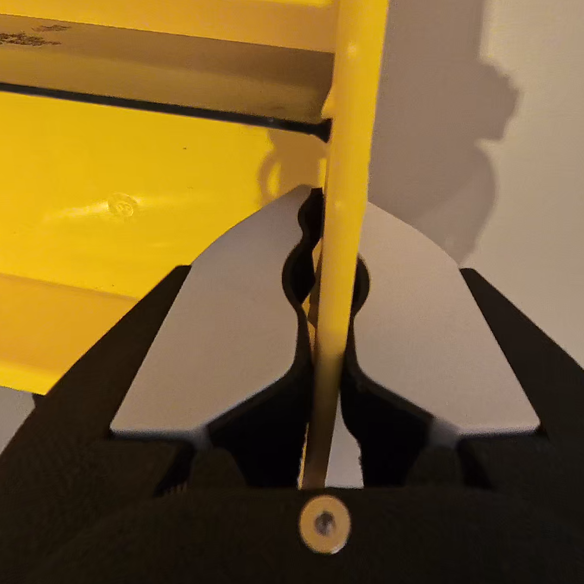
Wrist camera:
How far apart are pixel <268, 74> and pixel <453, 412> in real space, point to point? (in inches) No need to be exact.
Close to 4 in.
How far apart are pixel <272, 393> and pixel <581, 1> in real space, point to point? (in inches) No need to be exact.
Close to 6 in.
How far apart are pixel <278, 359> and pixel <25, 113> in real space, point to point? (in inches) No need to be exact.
Close to 6 in.
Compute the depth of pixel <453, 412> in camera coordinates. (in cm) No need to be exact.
I'd estimate 7 cm.
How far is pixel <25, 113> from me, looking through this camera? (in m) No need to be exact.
Close to 0.17 m.
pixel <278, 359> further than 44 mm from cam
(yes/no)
yes
